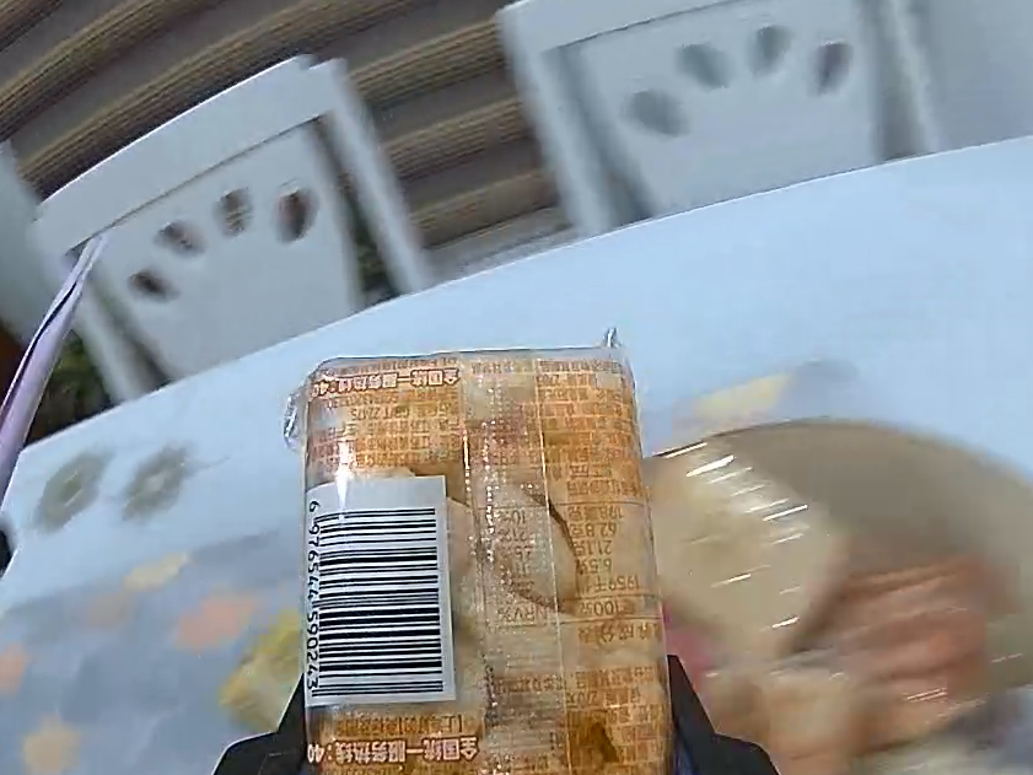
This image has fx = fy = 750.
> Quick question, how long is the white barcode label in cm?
2.9 cm
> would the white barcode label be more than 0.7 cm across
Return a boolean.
True
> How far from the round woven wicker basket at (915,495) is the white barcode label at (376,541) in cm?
24.6 cm
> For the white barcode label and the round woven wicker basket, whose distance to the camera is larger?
The round woven wicker basket
